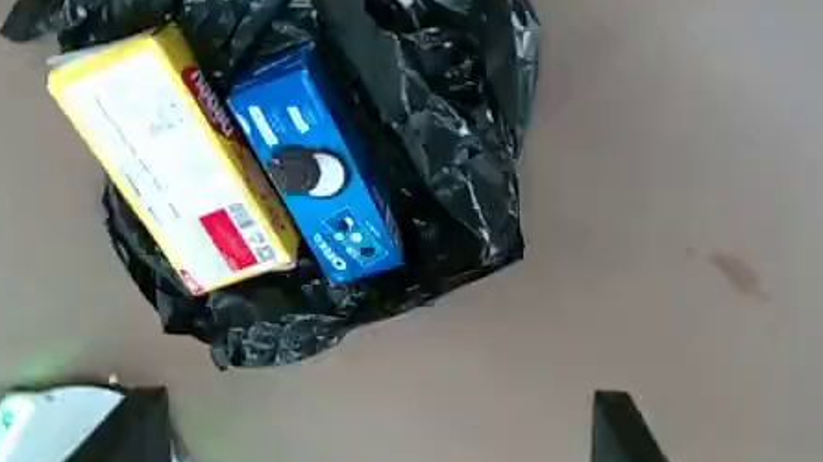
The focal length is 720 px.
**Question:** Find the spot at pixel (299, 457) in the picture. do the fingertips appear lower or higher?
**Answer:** higher

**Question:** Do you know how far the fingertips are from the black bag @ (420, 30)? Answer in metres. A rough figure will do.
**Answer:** 0.30 meters

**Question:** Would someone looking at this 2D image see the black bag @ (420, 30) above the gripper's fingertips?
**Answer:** yes

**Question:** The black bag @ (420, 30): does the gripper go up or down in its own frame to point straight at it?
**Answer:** up

